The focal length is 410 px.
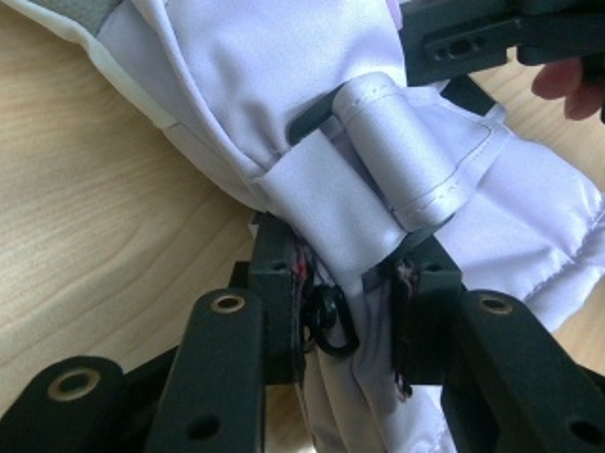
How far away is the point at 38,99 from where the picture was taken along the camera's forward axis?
132 millimetres

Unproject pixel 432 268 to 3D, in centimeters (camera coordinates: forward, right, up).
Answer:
(7.8, 2.5, -0.8)

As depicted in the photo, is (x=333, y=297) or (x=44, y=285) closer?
(x=333, y=297)

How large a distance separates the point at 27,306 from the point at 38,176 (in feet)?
0.13

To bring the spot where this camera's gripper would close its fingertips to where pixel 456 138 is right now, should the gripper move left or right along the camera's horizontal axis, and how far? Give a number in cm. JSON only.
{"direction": "right", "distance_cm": 2.8}

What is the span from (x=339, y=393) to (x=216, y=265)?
0.07 metres

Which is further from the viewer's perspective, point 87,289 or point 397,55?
point 87,289

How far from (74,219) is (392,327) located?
9.9 cm

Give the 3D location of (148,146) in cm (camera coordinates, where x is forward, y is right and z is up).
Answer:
(14.1, -5.3, 2.8)

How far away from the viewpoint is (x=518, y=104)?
235mm

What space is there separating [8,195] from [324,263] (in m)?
0.10

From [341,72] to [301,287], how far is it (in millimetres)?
46

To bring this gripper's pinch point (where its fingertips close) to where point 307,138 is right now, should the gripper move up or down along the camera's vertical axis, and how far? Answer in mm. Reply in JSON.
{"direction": "up", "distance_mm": 25}

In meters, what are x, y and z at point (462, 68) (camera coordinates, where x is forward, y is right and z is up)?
(0.101, 0.039, 0.039)

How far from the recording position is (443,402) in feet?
0.26

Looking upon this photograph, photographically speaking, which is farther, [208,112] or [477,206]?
[477,206]

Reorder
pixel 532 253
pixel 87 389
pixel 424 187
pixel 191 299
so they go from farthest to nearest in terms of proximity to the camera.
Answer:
1. pixel 191 299
2. pixel 532 253
3. pixel 424 187
4. pixel 87 389

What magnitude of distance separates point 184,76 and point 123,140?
0.228ft

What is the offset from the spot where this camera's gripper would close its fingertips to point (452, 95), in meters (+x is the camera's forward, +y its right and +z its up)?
(0.004, 0.035, 0.045)

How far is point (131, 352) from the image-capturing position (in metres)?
0.12

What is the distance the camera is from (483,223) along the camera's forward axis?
4.05 inches

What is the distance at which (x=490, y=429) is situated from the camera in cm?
6.4

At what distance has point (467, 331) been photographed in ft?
0.22

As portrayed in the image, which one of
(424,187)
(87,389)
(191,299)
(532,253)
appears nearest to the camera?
(87,389)

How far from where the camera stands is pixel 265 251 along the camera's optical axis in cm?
8.3

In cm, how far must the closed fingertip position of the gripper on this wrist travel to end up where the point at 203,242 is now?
4.8

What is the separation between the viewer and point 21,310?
4.38 inches
